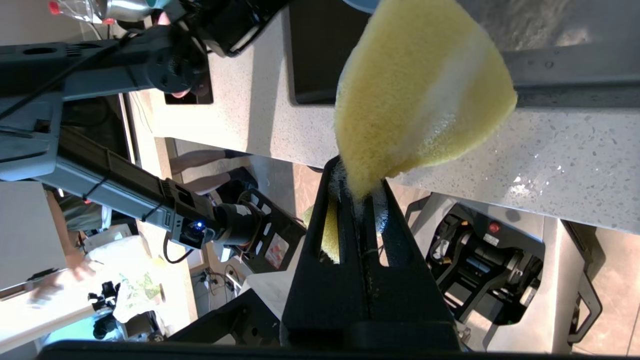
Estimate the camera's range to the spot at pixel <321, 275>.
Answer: Approx. 9.1 cm
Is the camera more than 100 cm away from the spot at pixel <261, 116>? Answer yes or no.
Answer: No
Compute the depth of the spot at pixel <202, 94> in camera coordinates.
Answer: Approx. 78.1 cm
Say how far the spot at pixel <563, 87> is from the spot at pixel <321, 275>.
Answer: Approx. 51.7 cm
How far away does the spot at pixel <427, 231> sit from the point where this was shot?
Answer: Approx. 114.7 cm
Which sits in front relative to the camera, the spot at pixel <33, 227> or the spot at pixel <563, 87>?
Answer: The spot at pixel <563, 87>
